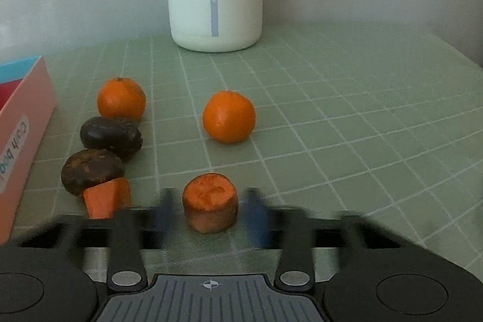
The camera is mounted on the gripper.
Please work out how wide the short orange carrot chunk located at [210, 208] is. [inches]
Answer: 1.1 in, roughly.
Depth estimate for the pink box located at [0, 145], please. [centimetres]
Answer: It's about 15.0 cm away.
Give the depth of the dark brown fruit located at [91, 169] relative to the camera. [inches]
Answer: It's about 6.3 in away.
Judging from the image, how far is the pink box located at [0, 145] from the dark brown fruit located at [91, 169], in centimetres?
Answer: It comes to 6.8 cm.
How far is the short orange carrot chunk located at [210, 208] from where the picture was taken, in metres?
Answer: I'd estimate 0.141 m.
